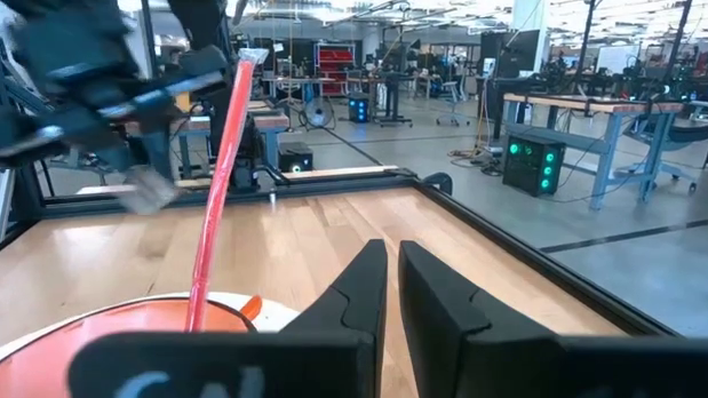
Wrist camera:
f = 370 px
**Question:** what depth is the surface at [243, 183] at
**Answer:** The surface at [243, 183] has a depth from the camera of 0.758 m.

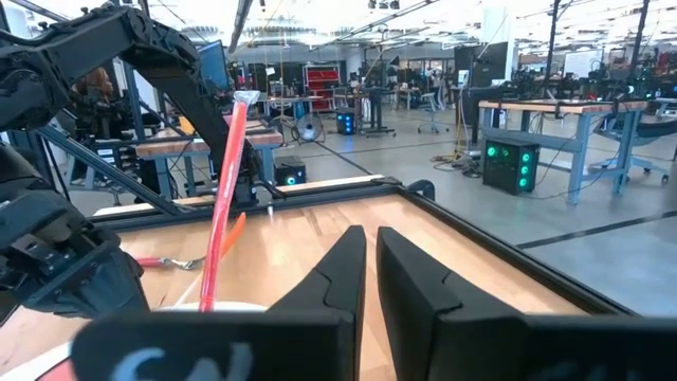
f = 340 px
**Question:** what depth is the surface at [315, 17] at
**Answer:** The surface at [315, 17] has a depth from the camera of 4.781 m.

